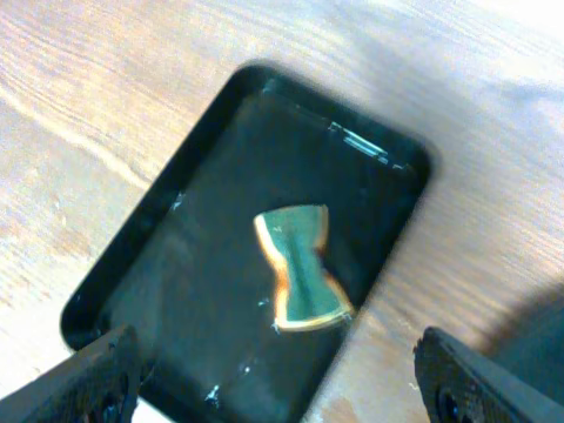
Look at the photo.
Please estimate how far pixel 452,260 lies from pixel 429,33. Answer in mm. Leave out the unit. 230
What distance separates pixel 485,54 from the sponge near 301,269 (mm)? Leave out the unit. 286
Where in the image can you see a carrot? Not visible.
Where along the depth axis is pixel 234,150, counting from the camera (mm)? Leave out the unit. 351
